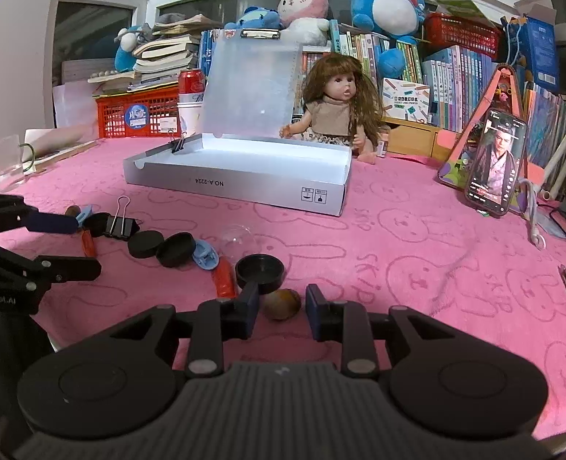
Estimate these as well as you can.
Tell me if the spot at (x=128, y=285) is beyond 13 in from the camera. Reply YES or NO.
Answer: NO.
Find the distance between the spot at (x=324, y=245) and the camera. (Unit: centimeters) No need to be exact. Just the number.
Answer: 24
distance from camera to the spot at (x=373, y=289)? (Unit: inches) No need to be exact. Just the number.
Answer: 7
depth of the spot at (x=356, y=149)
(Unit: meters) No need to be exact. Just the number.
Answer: 0.54
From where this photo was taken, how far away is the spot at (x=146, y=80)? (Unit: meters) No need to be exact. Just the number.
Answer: 0.62
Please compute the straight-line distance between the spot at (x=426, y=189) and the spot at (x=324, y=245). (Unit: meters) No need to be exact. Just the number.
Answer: 0.27
